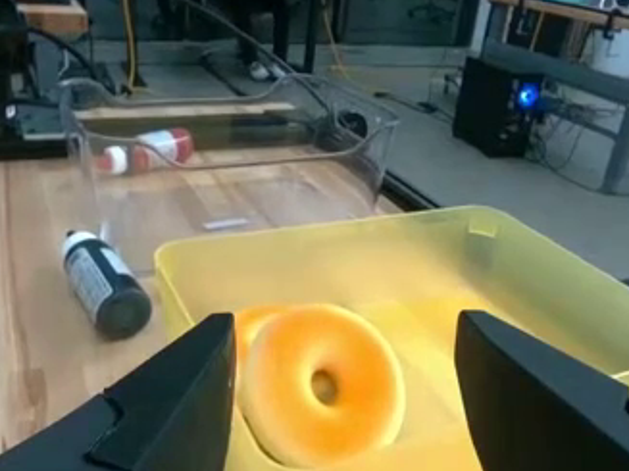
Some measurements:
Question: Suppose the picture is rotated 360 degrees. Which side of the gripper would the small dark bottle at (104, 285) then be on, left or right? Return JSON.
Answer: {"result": "left"}

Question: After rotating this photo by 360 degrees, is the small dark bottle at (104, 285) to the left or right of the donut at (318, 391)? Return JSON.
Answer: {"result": "left"}

